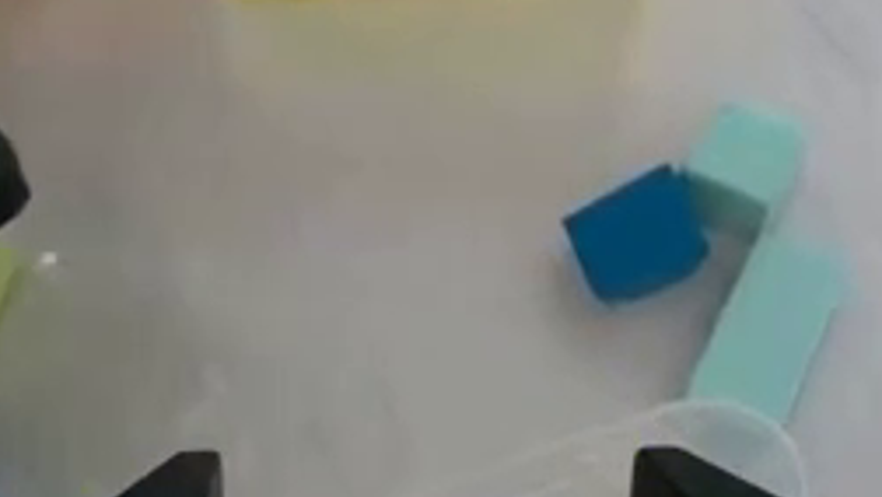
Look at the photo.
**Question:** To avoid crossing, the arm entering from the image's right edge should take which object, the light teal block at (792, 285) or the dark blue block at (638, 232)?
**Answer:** The light teal block

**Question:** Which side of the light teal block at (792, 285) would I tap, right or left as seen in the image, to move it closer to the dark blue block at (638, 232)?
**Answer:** Right

